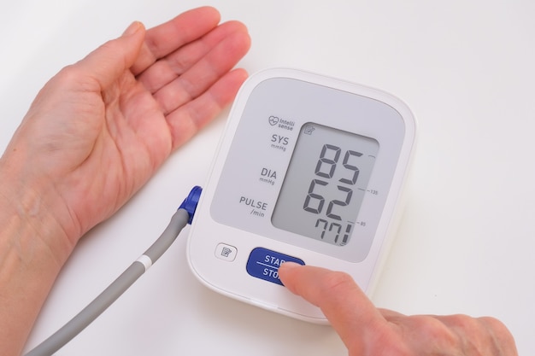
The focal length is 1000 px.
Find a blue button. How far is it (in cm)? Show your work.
Pixel: (267, 264)
Edge pixels: (247, 265), (303, 263)
Apparent span = sqrt((303 - 247)**2 + (265 - 263)**2) = 56 px
Actual span ~ 2.9 cm
Distance from the camera = focal length * actual span / apparent span = 1000 * 2.9 / 56 = 51.8 cm
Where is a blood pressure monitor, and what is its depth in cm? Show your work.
Pixel: (300, 187)
Edge pixels: (226, 294), (370, 88)
Apparent span = sqrt((370 - 226)**2 + (294 - 88)**2) = 251 px
Actual span ~ 13.2 cm
Distance from the camera = focal length * actual span / apparent span = 1000 * 13.2 / 251 = 52.6 cm
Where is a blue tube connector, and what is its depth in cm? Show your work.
Pixel: (191, 202)
Edge pixels: (188, 223), (197, 185)
Apparent span = sqrt((197 - 188)**2 + (223 - 185)**2) = 39 px
Actual span ~ 2.1 cm
Distance from the camera = focal length * actual span / apparent span = 1000 * 2.1 / 39 = 53.8 cm
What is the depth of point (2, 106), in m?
0.598
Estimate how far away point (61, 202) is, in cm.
53.9
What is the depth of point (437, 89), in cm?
58.6
